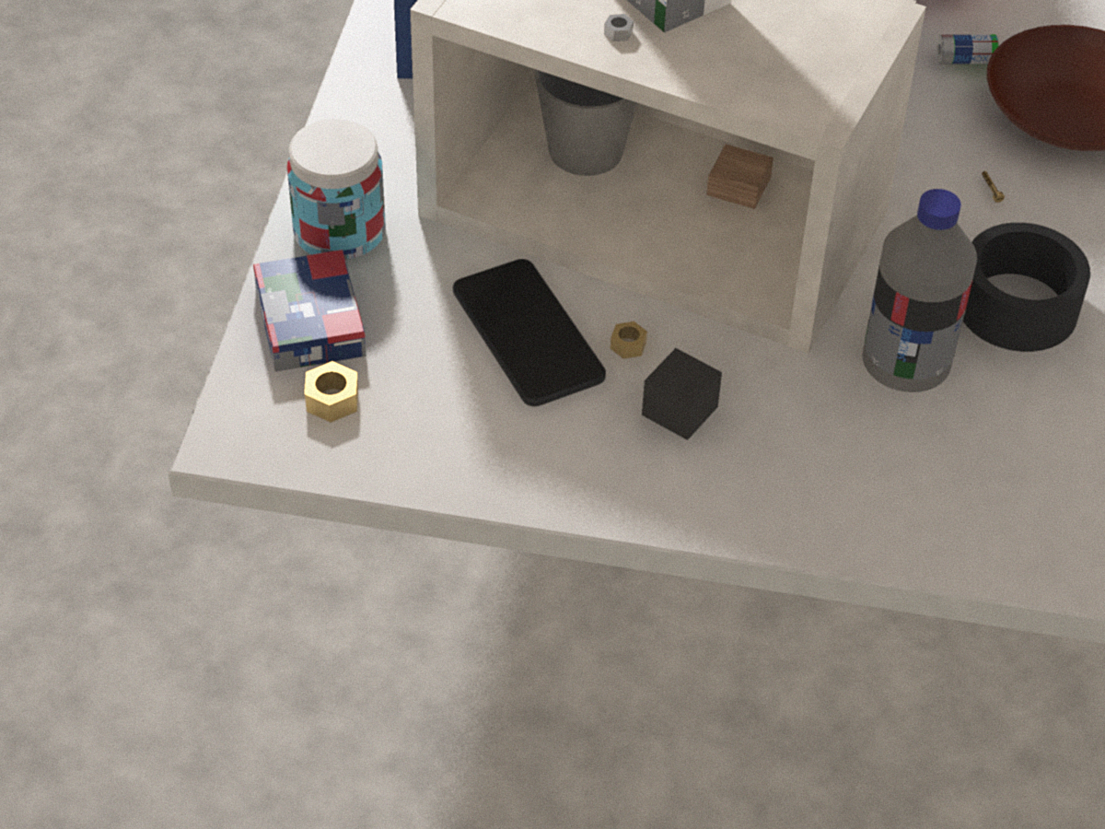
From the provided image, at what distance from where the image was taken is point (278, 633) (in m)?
2.460

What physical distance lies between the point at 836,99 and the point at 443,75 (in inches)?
12.42

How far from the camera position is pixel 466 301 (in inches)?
66.70

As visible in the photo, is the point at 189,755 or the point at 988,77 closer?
the point at 988,77

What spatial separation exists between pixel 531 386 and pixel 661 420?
10.4cm

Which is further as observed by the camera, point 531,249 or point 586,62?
point 531,249

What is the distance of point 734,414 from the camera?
1.633m

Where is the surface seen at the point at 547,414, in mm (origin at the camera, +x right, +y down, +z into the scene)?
(-4, 0, 1629)

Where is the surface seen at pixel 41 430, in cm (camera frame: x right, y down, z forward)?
(-63.5, 2.0, 265.4)

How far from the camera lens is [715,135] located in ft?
5.944

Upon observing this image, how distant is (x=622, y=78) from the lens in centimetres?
156.3

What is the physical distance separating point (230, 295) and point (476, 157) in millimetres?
1086

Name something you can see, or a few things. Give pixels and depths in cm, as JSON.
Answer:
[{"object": "block", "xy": [739, 176], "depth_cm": 174.6}]

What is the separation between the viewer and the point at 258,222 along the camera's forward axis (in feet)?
9.538

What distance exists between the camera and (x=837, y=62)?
5.183ft

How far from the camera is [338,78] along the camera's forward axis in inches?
74.11

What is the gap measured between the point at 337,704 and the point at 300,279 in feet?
2.757

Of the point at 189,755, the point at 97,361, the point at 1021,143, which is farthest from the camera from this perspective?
the point at 97,361
